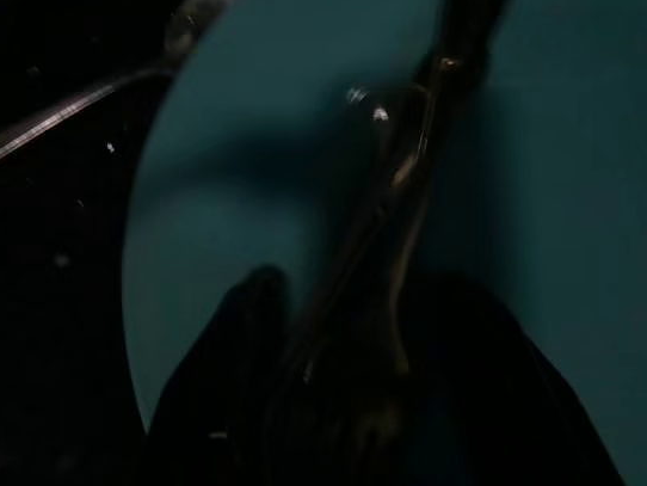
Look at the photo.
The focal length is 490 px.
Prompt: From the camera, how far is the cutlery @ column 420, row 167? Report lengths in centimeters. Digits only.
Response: 10.2

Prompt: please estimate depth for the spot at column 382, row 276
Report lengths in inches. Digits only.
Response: 3.8

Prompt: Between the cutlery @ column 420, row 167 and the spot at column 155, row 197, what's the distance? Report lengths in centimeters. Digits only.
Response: 6.1

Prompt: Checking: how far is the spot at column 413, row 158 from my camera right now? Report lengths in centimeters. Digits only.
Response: 10.2

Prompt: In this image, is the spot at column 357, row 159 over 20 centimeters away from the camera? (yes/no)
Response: no

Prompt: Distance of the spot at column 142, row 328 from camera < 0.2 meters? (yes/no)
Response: yes

